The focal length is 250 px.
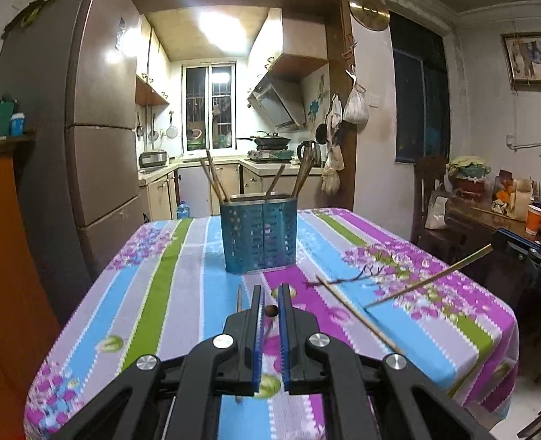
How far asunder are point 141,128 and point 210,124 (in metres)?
1.04

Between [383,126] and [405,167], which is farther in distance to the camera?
[405,167]

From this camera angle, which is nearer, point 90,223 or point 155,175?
point 90,223

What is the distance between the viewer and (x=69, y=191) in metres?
0.63

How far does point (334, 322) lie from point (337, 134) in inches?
58.70

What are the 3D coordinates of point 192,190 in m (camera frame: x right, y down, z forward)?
(-0.998, -0.382, 3.058)

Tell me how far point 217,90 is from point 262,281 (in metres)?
3.60

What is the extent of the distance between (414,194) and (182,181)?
2.62m

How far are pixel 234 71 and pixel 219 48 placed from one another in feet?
1.78

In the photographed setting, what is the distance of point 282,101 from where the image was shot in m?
2.18

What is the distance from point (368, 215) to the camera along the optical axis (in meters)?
1.69

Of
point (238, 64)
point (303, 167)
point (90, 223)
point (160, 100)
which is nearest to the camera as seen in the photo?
point (303, 167)

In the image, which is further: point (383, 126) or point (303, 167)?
point (383, 126)

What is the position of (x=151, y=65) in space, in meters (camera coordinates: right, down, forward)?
(-1.193, -1.578, 1.927)

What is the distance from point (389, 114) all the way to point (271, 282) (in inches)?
63.89

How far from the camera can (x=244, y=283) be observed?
44.3 cm

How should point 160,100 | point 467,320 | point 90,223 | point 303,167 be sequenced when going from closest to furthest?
point 467,320 < point 303,167 < point 90,223 < point 160,100

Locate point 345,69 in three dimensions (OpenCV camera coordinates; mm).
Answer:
(500, -1022, 1391)

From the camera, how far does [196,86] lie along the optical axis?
3175mm

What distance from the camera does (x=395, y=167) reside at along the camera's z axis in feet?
5.40

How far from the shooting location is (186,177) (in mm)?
3004

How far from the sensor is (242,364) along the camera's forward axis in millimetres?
68

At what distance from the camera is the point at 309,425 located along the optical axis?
0.17 metres
